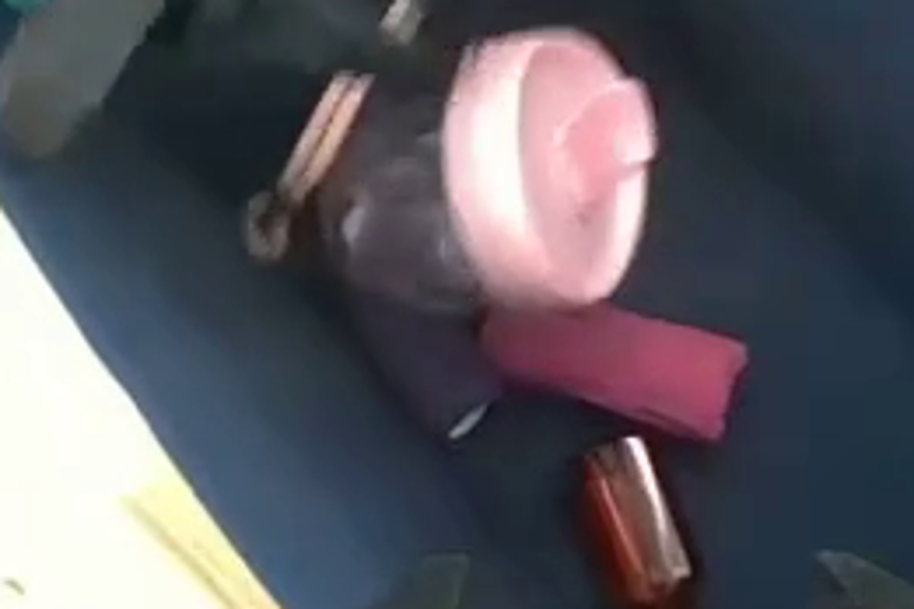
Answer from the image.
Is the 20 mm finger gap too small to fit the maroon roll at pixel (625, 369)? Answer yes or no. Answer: yes
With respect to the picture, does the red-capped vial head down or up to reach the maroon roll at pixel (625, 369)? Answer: up
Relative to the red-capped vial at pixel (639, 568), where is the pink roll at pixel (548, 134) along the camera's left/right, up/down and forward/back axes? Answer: left by 37 mm, then up by 146 mm, then back by 99 mm
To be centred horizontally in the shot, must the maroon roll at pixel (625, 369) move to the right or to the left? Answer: left
